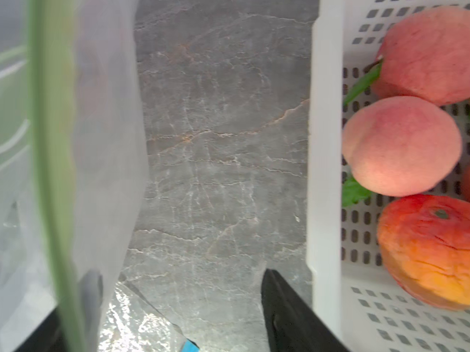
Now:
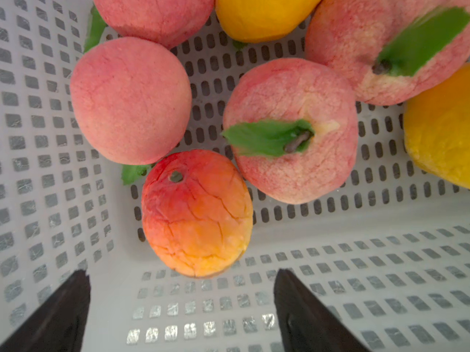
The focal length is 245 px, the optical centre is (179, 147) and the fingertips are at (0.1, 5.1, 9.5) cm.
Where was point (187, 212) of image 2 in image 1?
out of view
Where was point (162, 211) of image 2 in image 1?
[445, 238]
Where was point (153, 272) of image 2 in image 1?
[361, 289]
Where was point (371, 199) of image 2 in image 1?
out of view
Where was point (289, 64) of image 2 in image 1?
out of view
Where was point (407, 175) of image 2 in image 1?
out of view
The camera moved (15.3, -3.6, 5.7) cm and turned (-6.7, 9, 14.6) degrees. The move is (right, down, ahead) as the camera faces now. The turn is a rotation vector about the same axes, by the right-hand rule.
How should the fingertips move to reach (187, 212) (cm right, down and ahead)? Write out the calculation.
In image 1: out of view, so can't triangulate
Estimated depth ≈ 11.8 cm
Right of the camera ≈ 0.4 cm
Down from the camera ≈ 2.9 cm
From the fingertips = (right, down, depth) − fingertips = (0.4, 2.9, 11.8) − (0.1, 5.1, 9.5) = (0.3, -2.2, 2.3) cm
Between the fingers? no
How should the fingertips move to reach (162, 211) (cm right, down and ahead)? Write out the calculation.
In image 1: (445, 238)
Lens distortion: small
With the camera's turn undone = (445, 238) rotated by (6.7, -9, -14.6) degrees = (377, 143)
Parallax in x = 377 − 162 = 215 px
Pixels from centre = 377 − 179 = 198 px
Depth = (focal length × move right − pixels from centre × move ahead) ÷ parallax = (245 × 15.3 − 198 × 5.7) ÷ 215 = (3748.5 − 1128.6) ÷ 215 = 2619.9 ÷ 215 = 12.2 cm
Right of the camera ≈ -0.8 cm
Down from the camera ≈ 3.0 cm
From the fingertips = (right, down, depth) − fingertips = (-0.8, 3.0, 12.2) − (0.1, 5.1, 9.5) = (-0.9, -2.1, 2.7) cm
Between the fingers? no
